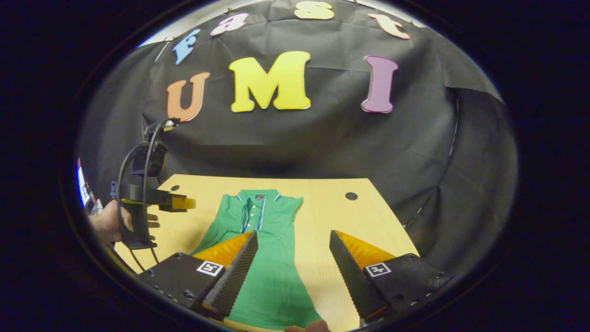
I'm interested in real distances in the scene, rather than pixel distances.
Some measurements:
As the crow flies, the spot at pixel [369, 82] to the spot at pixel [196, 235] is 86.8 cm.
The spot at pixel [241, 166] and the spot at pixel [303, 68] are 59.1 cm apart.
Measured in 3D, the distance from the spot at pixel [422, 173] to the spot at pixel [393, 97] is 47.3 cm.
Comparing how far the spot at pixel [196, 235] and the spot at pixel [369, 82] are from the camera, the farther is the spot at pixel [369, 82].
